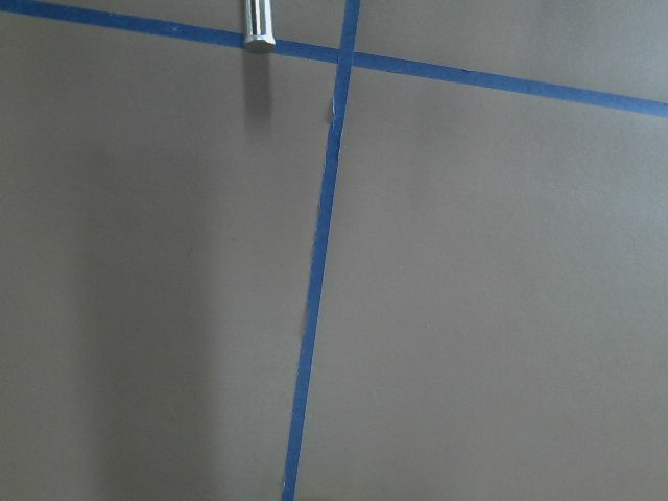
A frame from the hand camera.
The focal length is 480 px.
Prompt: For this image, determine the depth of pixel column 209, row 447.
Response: 35.9 cm

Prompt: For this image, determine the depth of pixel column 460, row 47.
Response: 34.8 cm

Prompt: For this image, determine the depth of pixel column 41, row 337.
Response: 33.9 cm

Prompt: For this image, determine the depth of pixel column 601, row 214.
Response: 37.2 cm

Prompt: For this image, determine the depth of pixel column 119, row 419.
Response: 35.0 cm

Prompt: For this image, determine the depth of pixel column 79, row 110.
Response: 32.6 cm

